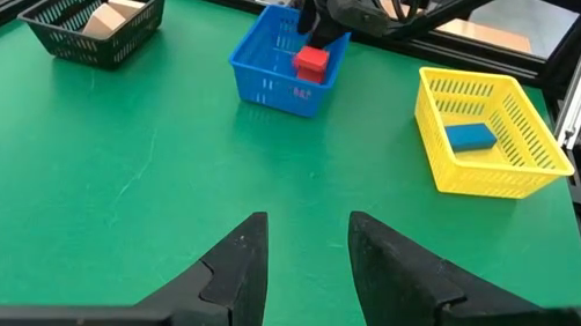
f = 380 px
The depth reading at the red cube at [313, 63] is 15.9 inches.
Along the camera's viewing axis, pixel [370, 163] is 15.9 inches out.
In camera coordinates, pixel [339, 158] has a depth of 15.9 inches.
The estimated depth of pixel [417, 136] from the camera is 17.5 inches.
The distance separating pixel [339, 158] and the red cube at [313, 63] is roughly 4.2 inches.
